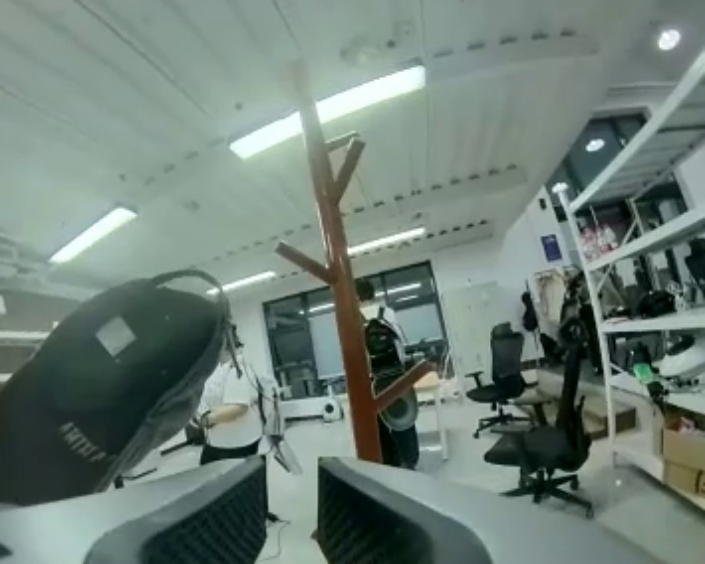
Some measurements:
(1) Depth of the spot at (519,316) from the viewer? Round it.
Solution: 476 centimetres
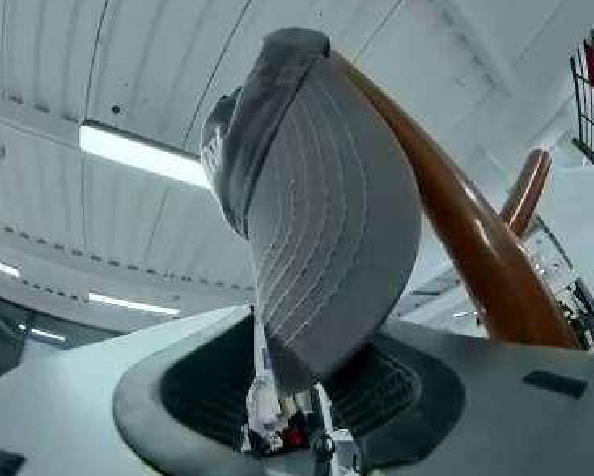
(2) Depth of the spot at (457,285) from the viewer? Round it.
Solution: 193 centimetres
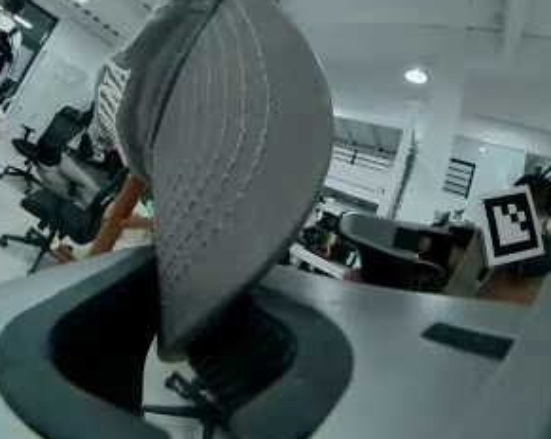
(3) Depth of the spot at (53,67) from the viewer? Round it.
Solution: 315 centimetres
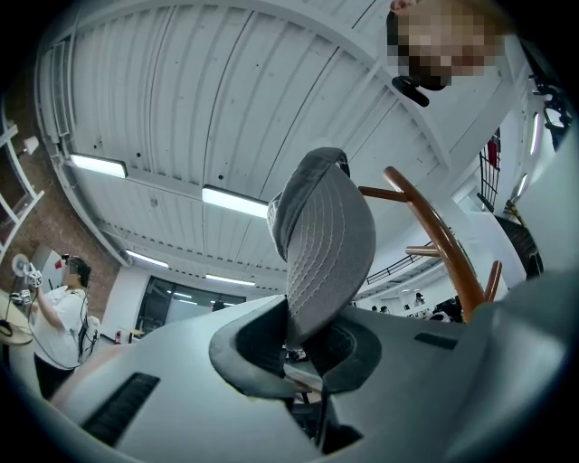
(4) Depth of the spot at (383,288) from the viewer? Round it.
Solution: 170 centimetres
